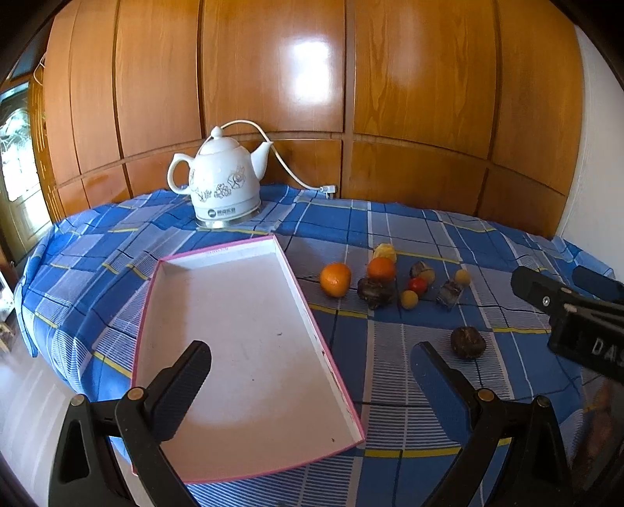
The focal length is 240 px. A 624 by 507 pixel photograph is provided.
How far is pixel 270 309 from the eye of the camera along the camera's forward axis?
0.278 metres

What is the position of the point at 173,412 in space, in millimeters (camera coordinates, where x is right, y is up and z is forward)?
(-48, -50, 64)

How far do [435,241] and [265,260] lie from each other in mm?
322

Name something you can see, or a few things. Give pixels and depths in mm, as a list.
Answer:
- pink-rimmed tray [241,335]: 248 mm
- white kettle [223,183]: 406 mm

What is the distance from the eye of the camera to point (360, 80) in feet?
1.334

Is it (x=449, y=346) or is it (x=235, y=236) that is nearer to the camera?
(x=449, y=346)

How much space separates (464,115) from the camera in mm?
395

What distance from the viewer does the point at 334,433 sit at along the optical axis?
0.166m

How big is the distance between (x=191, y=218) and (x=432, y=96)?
635mm

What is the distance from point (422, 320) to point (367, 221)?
10.36 inches

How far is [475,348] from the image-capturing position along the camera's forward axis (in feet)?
0.680

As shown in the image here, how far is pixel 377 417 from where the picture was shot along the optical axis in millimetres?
177

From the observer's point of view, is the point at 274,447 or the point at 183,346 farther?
the point at 183,346

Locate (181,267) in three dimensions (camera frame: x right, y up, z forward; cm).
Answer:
(-19.8, 0.7, 33.2)

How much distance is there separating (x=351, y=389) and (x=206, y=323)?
177 mm

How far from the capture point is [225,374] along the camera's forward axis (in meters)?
0.209

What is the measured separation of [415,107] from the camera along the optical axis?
420 mm

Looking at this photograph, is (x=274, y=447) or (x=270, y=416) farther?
(x=270, y=416)
